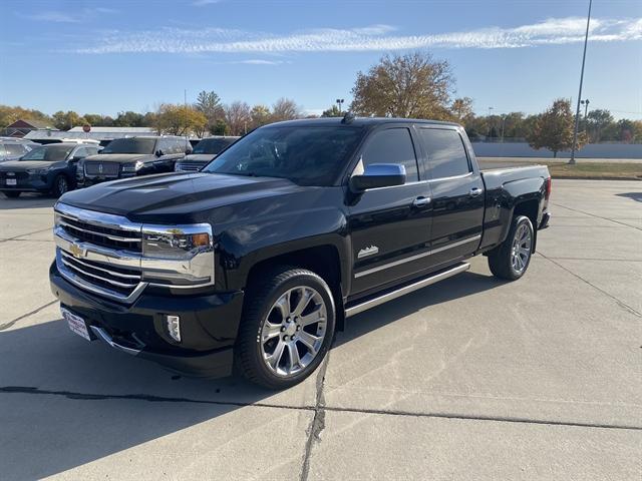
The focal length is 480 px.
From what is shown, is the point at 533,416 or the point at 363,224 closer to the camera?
the point at 533,416

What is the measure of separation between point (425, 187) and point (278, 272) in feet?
6.25

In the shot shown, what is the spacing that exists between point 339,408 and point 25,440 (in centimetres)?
193

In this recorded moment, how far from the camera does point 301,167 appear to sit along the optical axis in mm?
4035

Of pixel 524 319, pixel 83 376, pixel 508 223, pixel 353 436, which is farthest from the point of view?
pixel 508 223

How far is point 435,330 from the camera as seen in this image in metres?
4.60

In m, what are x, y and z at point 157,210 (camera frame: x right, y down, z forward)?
(-1.01, -0.18, 2.96)

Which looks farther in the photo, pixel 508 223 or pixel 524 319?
pixel 508 223

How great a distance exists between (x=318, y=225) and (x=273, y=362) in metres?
1.02

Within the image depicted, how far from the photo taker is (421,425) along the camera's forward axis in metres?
3.07

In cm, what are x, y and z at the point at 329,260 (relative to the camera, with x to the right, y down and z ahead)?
(7, 15, 371)

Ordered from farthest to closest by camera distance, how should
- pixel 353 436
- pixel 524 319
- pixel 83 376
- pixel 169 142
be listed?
pixel 169 142, pixel 524 319, pixel 83 376, pixel 353 436

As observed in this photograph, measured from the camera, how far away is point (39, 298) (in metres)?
5.29

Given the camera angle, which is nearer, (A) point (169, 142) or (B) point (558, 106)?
(A) point (169, 142)

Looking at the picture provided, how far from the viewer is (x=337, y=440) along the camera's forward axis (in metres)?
2.91

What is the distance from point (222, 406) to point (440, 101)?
43.6 meters

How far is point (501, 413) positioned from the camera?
321cm

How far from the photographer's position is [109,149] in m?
14.2

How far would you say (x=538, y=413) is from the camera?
322 centimetres

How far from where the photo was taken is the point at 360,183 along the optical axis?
3.69m

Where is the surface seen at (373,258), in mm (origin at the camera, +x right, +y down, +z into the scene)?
(439, 146, 3994)

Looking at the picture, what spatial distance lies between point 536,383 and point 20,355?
411 cm

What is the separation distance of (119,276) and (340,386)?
1.73 metres
